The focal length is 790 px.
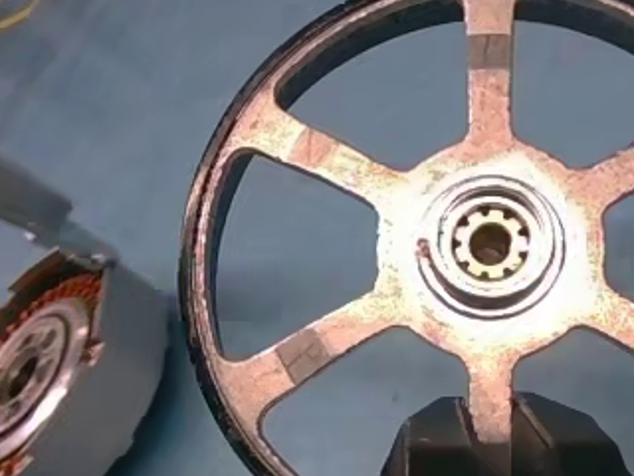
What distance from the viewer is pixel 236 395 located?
99mm

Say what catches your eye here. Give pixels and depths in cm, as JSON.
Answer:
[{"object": "spoked rotor", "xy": [502, 242], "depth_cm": 10.0}]

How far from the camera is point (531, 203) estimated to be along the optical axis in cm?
9.9

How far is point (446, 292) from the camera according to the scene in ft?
0.33

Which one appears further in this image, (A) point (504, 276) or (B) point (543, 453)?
(A) point (504, 276)

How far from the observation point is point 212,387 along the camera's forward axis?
3.92 inches

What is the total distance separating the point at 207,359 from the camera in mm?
101

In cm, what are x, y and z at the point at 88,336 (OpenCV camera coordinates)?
(-6.7, 3.0, 23.9)

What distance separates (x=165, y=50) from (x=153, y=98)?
42mm

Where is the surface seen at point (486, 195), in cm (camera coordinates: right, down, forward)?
(2.2, -0.5, 10.2)

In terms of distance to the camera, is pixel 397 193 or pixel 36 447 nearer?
pixel 397 193

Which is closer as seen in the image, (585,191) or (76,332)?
(585,191)

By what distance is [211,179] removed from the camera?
108 mm

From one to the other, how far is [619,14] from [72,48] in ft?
1.74

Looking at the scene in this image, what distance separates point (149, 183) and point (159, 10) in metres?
0.17

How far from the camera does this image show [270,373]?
0.10 metres

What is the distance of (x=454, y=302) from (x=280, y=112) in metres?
0.03

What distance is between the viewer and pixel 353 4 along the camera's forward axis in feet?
0.35
